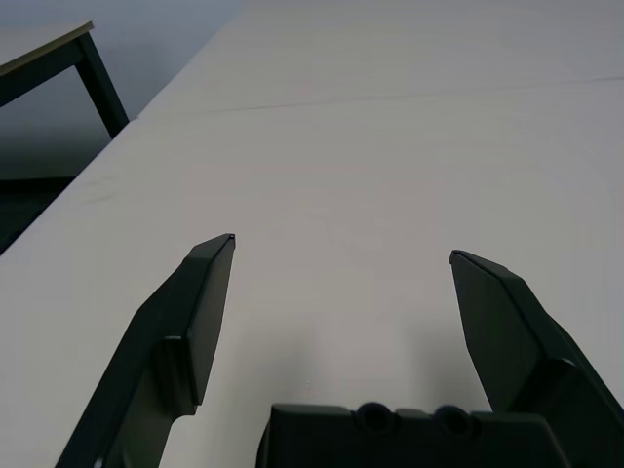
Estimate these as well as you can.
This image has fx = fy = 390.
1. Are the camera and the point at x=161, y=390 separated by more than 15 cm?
no
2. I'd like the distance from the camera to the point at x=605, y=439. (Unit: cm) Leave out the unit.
7.2
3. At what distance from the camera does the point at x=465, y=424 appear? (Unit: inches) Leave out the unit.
2.4
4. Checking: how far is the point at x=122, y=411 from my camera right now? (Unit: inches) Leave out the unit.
2.4
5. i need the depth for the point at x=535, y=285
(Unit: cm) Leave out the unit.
20.1
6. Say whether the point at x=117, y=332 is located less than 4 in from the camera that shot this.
no
